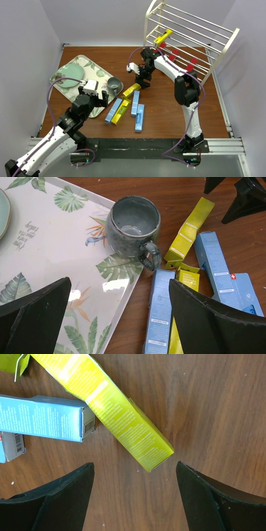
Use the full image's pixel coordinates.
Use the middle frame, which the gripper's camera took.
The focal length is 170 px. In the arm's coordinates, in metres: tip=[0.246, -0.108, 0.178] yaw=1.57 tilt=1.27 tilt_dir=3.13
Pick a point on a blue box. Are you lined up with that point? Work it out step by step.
Blue box: at (160, 318)
Spot straight below the gripper: (118, 307)
Gap right in the image: about 0.066 m
Gap up in the image: about -0.021 m
Image right, in the arm's axes = (cos(yaw), sin(yaw)) = (cos(1.57), sin(1.57)) = (0.001, 1.000)
Image up, in the arm's axes = (-sin(yaw), cos(yaw)) = (-1.000, 0.001)
Move = gap right * image right + gap up * image up = 0.066 * (0.001, 1.000) + (-0.021) * (-1.000, 0.001) = (0.021, 0.066) m
New position = tip + move = (0.246, -0.108) + (0.021, 0.066) = (0.267, -0.042) m
Distance to move = sqrt(0.021^2 + 0.066^2) = 0.069 m
Lined up (within 0.02 m)? 0.069 >= 0.02, so no
